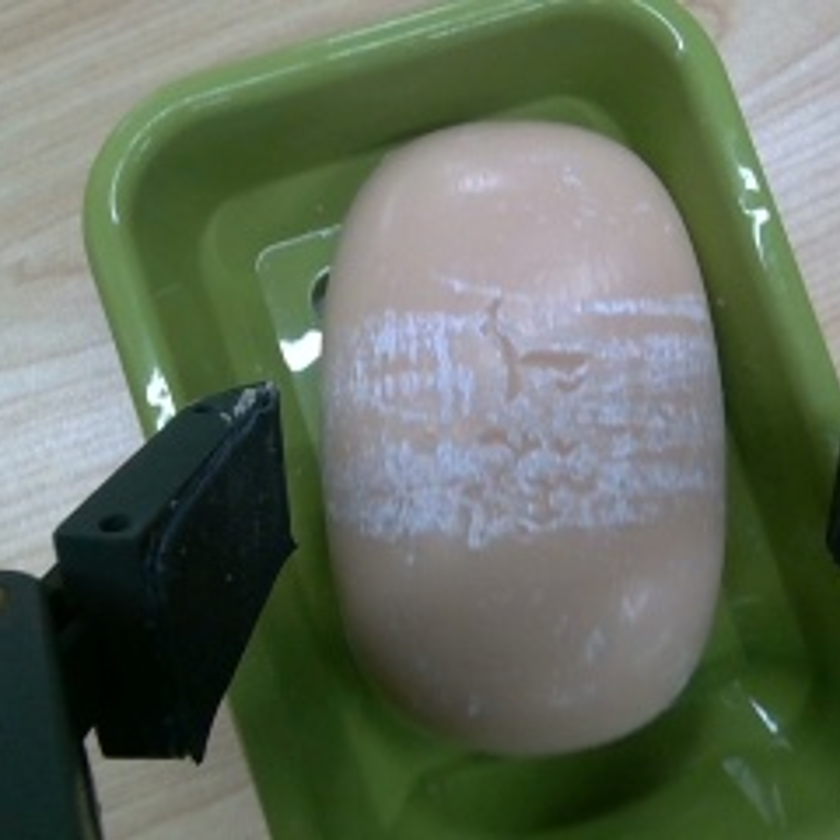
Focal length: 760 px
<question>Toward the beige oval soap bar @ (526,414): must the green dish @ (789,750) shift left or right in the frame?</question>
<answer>left</answer>
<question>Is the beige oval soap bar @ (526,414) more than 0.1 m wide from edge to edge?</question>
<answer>no</answer>
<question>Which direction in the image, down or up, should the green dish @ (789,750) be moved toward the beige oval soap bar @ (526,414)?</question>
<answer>up</answer>
